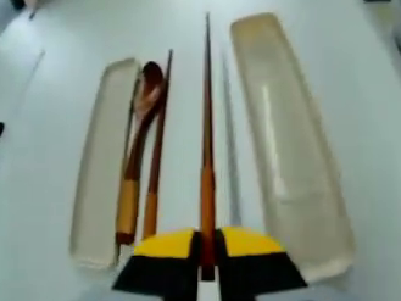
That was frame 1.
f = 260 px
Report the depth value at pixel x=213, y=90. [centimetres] 23.7 cm
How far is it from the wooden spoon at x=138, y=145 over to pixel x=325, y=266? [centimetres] 18.7 cm
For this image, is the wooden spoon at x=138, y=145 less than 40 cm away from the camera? Yes
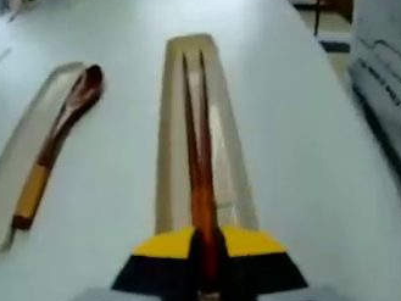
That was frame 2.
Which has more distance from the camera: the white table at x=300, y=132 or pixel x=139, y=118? Pixel x=139, y=118
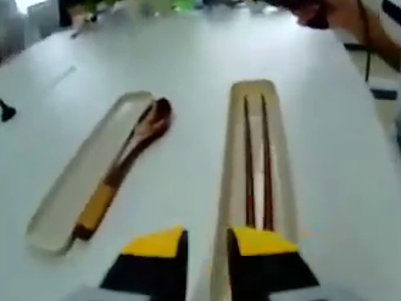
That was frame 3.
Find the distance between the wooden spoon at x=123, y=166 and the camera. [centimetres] 24.7 cm
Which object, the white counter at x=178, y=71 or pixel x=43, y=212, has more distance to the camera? The white counter at x=178, y=71
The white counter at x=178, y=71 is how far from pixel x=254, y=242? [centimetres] 34.6 cm
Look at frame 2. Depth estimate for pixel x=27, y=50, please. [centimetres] 37.9 cm
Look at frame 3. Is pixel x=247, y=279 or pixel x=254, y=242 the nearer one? Pixel x=247, y=279
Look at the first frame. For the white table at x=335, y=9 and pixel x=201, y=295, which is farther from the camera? The white table at x=335, y=9
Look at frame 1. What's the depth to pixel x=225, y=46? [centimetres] 25.8 cm
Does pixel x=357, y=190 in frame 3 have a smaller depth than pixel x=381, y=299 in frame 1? No
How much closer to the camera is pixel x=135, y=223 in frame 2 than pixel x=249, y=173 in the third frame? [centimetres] 6.3 cm
